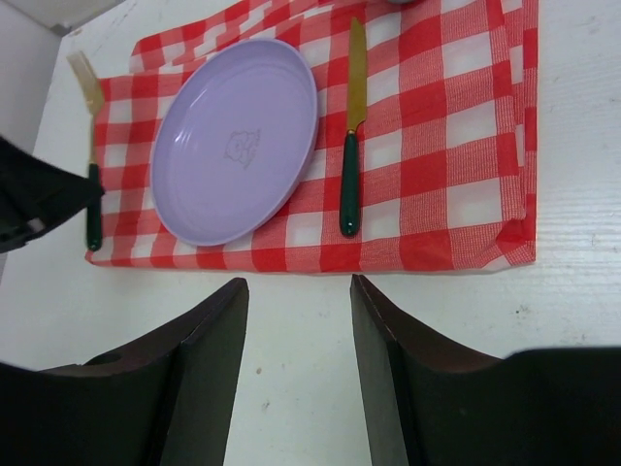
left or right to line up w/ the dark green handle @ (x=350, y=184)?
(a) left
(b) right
b

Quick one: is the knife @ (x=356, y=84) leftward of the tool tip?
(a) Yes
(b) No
b

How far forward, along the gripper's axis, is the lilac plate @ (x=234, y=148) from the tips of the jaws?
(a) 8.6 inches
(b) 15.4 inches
a

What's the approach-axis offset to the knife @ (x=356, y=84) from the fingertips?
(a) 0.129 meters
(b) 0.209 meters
b

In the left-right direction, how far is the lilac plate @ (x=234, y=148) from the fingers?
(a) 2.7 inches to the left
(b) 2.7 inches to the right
a

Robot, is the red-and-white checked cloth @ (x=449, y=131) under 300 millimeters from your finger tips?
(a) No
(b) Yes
b

